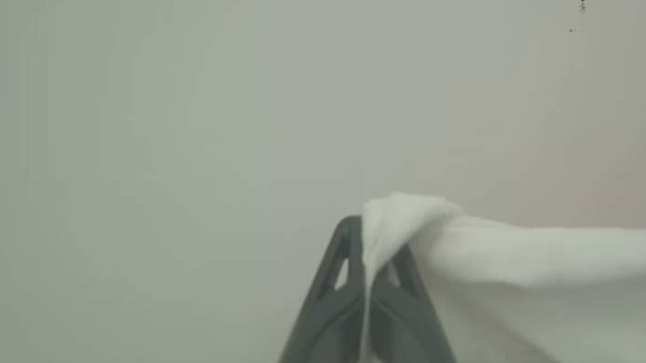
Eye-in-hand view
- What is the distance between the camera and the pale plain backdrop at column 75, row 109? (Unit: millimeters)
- 352 mm
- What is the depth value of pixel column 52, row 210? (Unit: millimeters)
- 364 mm
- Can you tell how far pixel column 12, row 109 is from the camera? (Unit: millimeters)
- 361 mm
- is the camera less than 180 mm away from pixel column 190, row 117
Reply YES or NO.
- NO
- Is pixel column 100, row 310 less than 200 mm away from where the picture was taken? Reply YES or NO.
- NO
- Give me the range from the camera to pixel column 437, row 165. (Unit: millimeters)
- 315 mm
